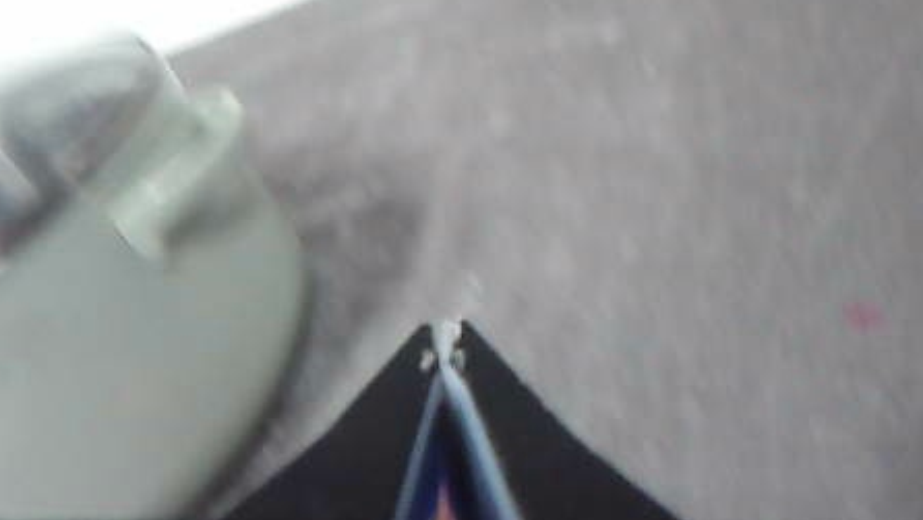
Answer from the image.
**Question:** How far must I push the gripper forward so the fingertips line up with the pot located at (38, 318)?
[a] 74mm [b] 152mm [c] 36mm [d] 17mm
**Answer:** [b] 152mm

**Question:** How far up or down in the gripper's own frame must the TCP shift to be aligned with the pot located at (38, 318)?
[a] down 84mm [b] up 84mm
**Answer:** [a] down 84mm

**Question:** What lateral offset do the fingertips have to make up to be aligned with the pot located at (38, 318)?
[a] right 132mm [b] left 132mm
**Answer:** [b] left 132mm

